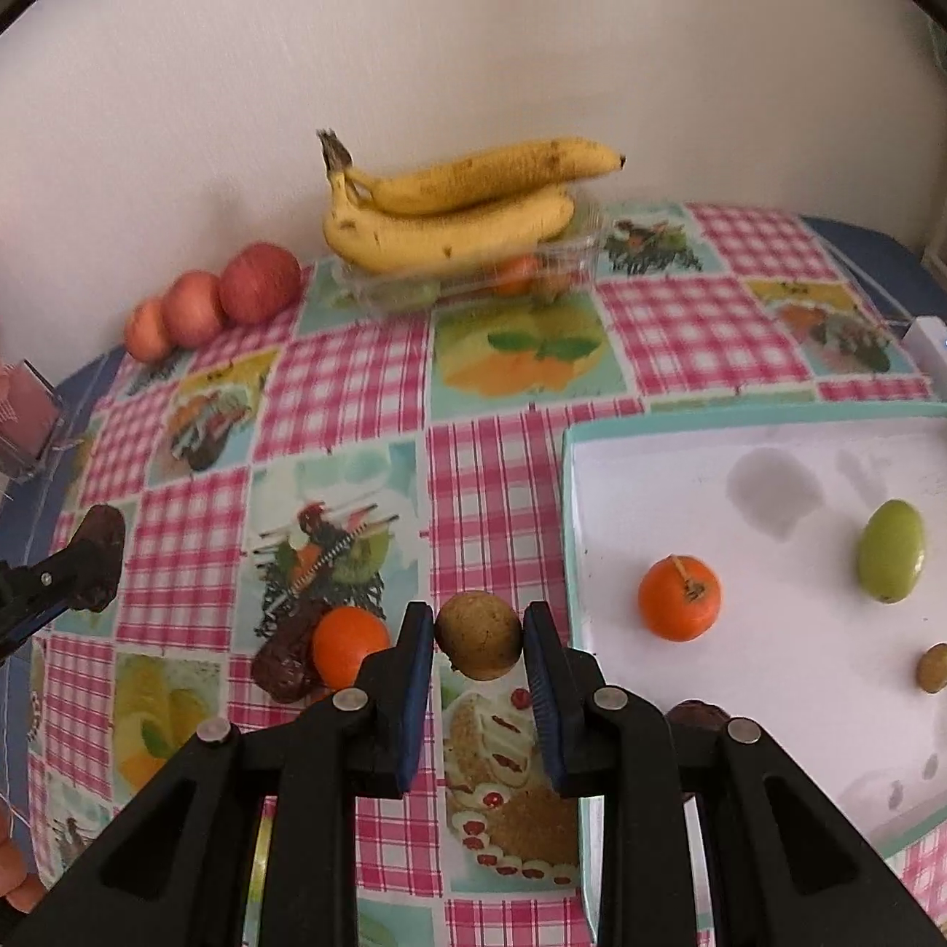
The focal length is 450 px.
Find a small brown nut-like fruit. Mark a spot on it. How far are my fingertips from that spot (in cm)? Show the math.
Where the fingertips would meet: pixel (477, 623), depth ≈ 12.9 cm
Small brown nut-like fruit: pixel (476, 626), depth ≈ 11.4 cm
Forward = object depth - fingertip depth = 11.4 - 12.9 = -1.5 cm
Right of the fingertips ≈ 0.0 cm
Down from the fingertips ≈ -0.4 cm
Distance = √(forward² + right² + down²) = √((-1.5)² + 0.0² + (-0.4)²) = 1.6 cm
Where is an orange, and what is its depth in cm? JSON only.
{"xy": [347, 632], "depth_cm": 17.6}
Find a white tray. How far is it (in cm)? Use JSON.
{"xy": [768, 494], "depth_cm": 19.1}
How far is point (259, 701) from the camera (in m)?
0.20
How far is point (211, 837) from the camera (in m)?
0.04
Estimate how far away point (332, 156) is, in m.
0.23
